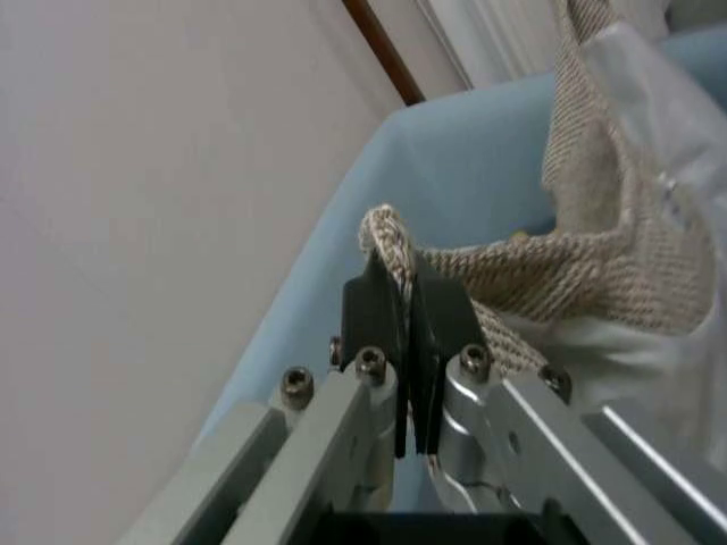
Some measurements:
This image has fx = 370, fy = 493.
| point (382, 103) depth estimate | 101 cm. |
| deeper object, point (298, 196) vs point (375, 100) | Point (375, 100). |
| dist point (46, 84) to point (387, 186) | 56 cm. |
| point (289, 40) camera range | 86 cm. |
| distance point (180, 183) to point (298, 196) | 23 cm. |
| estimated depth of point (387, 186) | 67 cm. |
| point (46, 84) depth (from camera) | 57 cm. |
